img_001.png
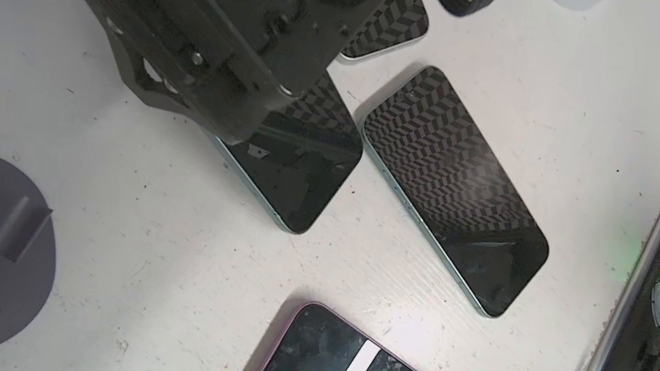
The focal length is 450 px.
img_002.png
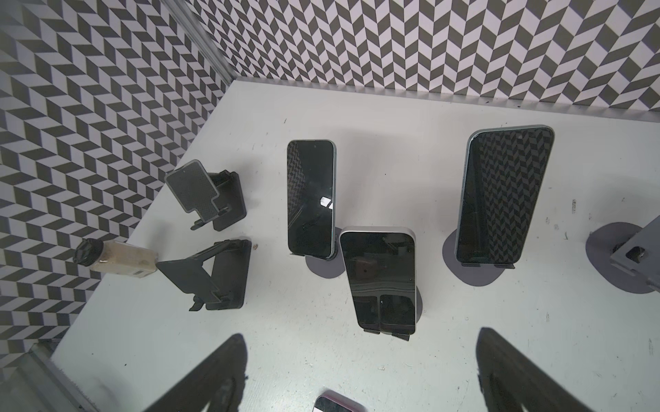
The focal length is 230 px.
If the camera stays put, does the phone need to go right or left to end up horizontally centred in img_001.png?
left
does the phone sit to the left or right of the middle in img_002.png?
right
